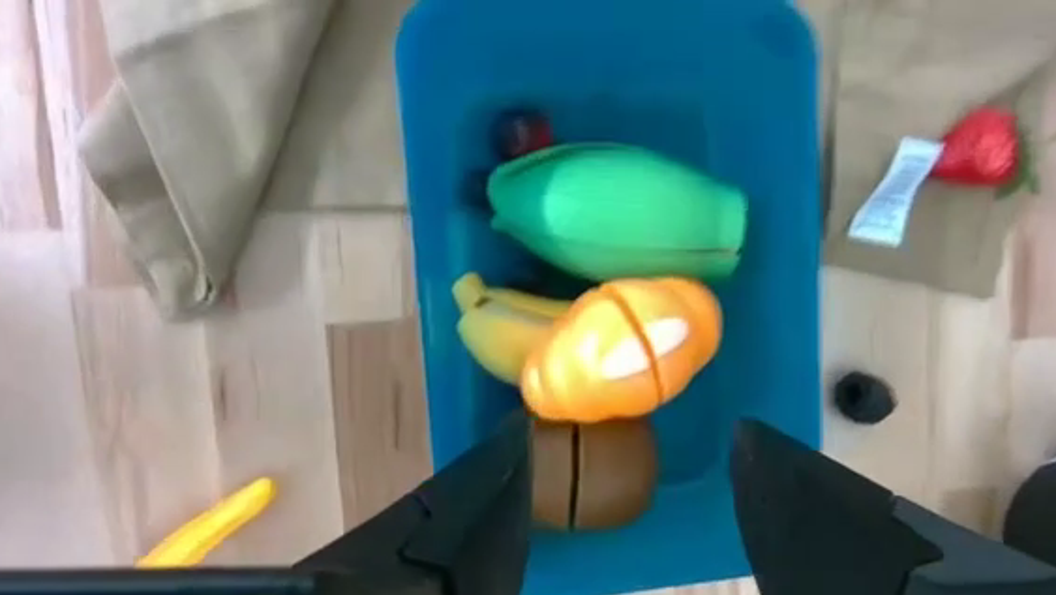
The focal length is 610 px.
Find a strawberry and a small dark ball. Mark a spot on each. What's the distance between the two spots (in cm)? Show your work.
Strawberry: pixel (985, 152), depth ≈ 24.6 cm
Small dark ball: pixel (865, 400), depth ≈ 25.8 cm
Gap in the image plane ≈ 11.1 cm
Depth gap = 25.8 - 24.6 = 1.2 cm
Straight-line distance = √(gap in the image plane² + depth gap²) = √(11.1² + 1.2²) = 11.2 cm
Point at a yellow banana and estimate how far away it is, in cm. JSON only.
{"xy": [194, 541], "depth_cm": 22.3}
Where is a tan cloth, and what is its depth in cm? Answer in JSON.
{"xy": [242, 124], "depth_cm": 21.4}
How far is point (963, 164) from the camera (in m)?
0.25
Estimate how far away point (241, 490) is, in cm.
22.9
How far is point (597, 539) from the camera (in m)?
0.22
